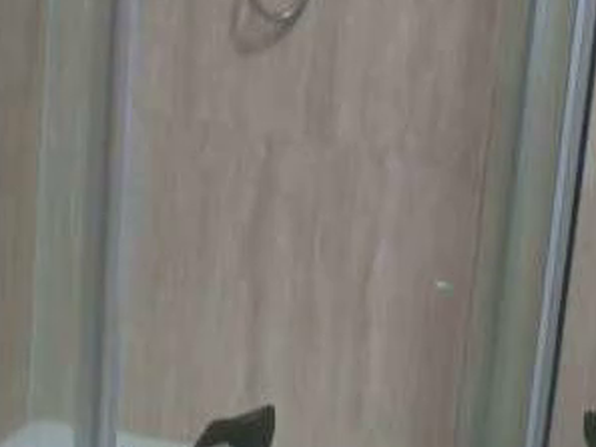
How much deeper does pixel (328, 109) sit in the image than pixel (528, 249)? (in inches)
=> Around 13.9 inches, I think.
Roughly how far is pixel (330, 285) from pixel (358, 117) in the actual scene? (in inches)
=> roughly 9.0 inches
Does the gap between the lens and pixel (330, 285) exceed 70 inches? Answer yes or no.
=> no
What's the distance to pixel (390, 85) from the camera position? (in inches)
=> 44.6 inches, roughly.
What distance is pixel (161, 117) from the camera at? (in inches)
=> I'd say 46.5 inches.
